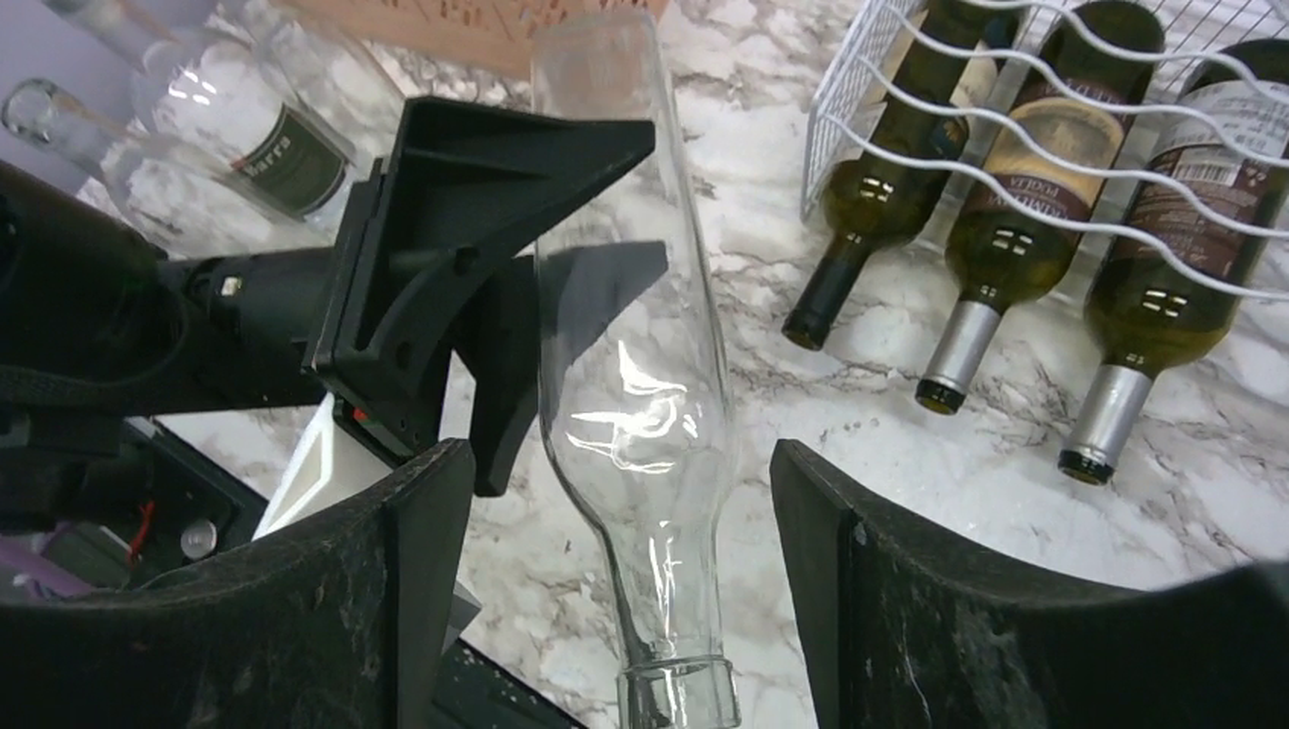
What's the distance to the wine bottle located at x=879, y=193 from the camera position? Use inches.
16.5 inches
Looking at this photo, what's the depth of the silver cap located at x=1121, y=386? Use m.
0.385 metres
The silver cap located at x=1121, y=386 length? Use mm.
71 millimetres
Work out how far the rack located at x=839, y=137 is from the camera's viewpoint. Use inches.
16.1 inches
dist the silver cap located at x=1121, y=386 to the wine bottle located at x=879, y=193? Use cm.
18.3 centimetres
